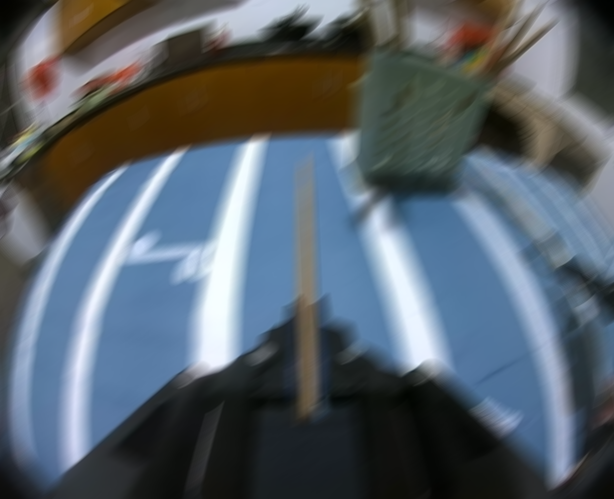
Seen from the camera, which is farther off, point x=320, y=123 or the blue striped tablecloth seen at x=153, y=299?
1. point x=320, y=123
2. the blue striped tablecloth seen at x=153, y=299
1
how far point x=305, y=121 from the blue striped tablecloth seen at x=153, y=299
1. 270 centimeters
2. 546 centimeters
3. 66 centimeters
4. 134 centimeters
4
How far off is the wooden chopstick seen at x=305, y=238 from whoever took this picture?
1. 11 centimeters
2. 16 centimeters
2
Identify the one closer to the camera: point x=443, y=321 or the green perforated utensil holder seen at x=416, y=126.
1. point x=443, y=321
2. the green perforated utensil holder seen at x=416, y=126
1
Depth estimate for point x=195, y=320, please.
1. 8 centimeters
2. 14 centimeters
2
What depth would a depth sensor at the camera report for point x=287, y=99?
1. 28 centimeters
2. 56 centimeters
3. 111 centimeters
3
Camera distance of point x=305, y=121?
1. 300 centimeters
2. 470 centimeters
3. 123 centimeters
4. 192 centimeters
3
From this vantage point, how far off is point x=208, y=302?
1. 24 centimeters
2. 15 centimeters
2
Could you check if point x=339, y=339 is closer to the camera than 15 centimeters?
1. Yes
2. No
1
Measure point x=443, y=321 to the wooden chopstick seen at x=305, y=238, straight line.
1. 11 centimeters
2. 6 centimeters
1
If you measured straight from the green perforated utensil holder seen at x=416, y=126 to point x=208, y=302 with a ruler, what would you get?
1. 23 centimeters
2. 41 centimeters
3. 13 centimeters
1
